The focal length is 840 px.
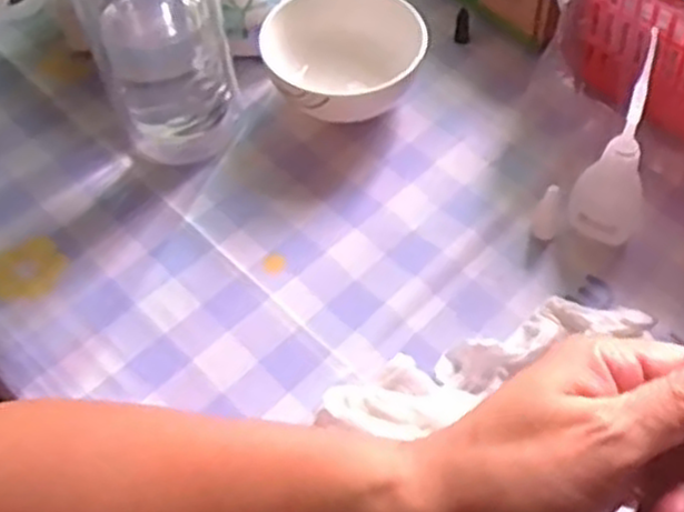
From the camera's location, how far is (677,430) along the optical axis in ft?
0.862

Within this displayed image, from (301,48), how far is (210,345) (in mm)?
179

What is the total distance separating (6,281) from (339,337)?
0.532ft

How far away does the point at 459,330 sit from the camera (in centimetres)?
40.6

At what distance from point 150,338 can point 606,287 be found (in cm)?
22.1

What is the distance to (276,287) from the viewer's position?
42.6 centimetres

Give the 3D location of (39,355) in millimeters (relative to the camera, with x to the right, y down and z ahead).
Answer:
(-135, 44, 415)

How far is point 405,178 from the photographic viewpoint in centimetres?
45.7

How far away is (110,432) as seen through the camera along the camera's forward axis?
32.1cm

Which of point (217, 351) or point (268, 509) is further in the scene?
point (217, 351)

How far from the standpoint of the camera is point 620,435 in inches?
10.20

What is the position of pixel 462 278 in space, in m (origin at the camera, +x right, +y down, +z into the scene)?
(0.061, 0.011, 0.420)

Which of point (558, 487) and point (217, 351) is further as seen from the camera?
point (217, 351)

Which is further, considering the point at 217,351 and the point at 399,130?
the point at 399,130

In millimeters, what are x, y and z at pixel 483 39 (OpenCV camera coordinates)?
(89, -137, 515)

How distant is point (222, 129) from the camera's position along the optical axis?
1.577 feet

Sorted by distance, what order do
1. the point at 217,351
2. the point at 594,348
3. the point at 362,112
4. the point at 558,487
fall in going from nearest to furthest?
the point at 558,487 < the point at 594,348 < the point at 217,351 < the point at 362,112

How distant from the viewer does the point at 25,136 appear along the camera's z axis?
1.601ft

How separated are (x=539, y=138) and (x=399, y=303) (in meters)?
0.132

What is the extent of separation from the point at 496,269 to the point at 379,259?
2.34 inches

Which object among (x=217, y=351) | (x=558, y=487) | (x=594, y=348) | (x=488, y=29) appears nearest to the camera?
(x=558, y=487)

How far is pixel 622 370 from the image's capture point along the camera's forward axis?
28.1 centimetres

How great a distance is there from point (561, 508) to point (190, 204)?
26.5 centimetres
